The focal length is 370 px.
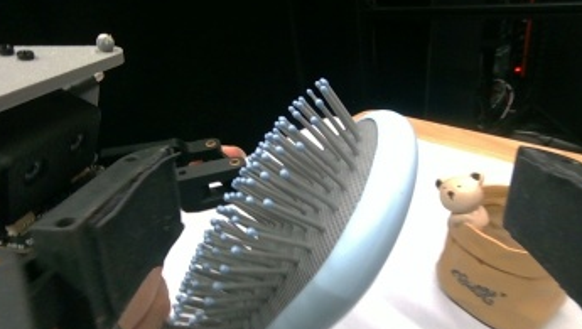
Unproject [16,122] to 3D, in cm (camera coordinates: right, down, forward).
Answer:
(-8.8, -1.4, 12.1)

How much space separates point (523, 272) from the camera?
8.35 inches

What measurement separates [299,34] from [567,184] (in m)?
1.400

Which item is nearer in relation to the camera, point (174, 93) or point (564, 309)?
point (564, 309)

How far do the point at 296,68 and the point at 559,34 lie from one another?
3.691 ft

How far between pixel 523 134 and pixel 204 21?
154.1cm

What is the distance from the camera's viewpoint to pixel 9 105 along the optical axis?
0.372 ft

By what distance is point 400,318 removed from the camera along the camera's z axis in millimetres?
271

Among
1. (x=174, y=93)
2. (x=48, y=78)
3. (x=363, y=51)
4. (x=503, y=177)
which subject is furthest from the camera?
(x=363, y=51)

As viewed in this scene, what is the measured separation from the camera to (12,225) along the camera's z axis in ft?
0.397

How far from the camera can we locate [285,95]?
144.1 cm

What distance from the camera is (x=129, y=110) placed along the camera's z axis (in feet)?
3.591

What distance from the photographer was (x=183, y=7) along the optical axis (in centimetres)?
108.5

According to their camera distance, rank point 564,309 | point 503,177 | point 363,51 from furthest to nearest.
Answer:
1. point 363,51
2. point 503,177
3. point 564,309

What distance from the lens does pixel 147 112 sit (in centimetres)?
112.8

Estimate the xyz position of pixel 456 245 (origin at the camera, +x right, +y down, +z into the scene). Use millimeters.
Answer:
(114, 56, 247)

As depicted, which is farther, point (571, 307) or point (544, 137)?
point (544, 137)

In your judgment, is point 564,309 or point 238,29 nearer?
point 564,309

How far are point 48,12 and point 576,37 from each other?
1.788 meters

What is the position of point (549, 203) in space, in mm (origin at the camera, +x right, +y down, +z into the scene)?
(59, 9, 80)

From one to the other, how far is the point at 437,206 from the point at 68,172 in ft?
1.112

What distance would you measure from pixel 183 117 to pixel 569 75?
5.054 ft

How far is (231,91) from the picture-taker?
1.283 metres
